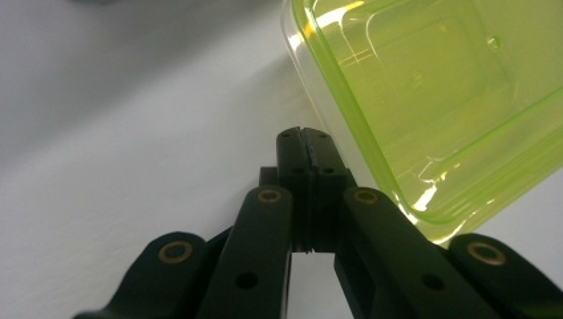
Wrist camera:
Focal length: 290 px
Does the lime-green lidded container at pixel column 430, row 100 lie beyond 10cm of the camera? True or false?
True
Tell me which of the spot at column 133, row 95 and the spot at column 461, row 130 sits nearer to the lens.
spot at column 133, row 95
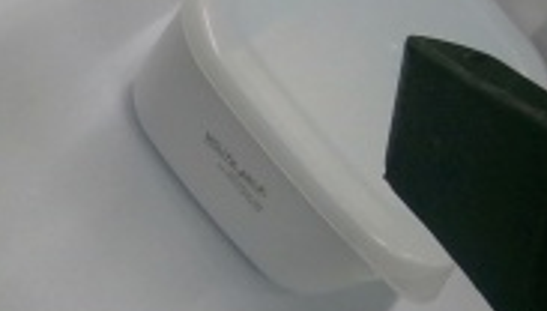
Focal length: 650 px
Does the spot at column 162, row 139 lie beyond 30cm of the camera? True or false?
False
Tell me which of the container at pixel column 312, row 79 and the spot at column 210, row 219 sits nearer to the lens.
container at pixel column 312, row 79
